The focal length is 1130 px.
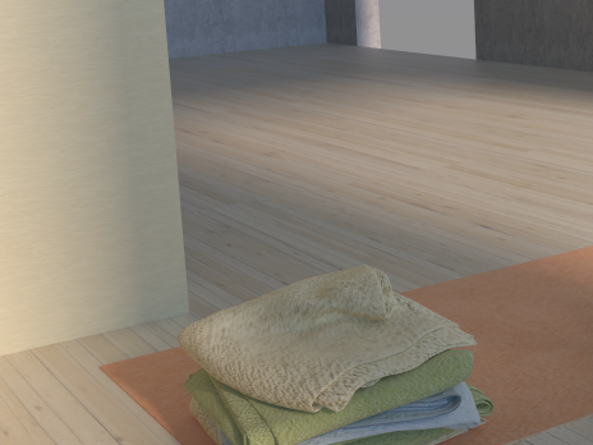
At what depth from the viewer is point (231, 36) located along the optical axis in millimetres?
8036

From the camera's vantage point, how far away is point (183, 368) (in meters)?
2.12

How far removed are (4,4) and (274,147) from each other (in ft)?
7.12

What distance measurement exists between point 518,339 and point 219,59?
225 inches

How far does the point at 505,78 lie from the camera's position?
579cm

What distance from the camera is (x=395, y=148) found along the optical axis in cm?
408

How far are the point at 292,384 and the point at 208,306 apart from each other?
0.88 m

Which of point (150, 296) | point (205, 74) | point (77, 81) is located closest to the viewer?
point (77, 81)

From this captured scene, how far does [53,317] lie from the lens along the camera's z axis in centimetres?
230

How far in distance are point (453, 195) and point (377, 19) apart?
4.91 m

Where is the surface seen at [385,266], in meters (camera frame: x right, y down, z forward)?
(0.21, 0.10, 2.65)

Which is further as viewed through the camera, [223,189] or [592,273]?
[223,189]

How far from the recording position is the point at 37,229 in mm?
2256

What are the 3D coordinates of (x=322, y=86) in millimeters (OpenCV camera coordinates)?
(136, -712, 5921)

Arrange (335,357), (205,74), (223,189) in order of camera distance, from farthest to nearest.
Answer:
(205,74) → (223,189) → (335,357)

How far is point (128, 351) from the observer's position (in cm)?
224

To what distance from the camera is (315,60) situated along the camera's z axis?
7.18 metres

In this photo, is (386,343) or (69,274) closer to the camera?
(386,343)

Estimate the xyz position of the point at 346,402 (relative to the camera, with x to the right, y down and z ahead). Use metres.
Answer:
(0.07, 0.24, 1.58)

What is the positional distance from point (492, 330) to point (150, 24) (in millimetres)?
904

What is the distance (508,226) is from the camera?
292 centimetres

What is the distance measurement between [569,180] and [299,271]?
1.12 metres
